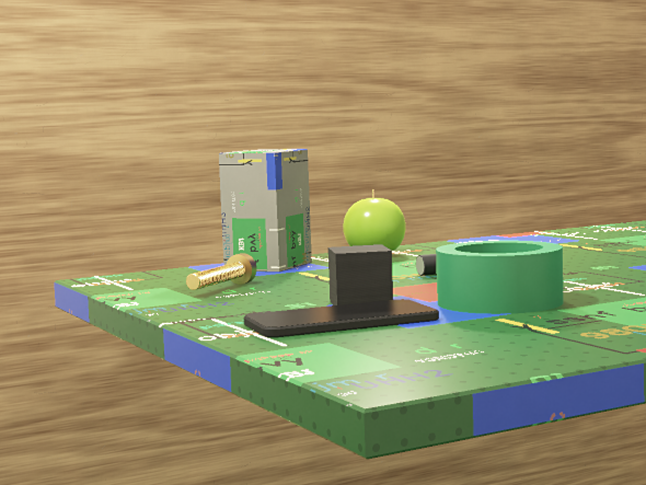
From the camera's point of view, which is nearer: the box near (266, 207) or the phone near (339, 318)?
The phone

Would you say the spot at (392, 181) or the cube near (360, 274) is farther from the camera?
The spot at (392, 181)

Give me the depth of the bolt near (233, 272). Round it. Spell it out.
One hundred fifteen centimetres

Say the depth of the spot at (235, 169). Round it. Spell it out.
One hundred twenty-six centimetres

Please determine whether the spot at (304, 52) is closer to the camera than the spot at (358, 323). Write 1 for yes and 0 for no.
0

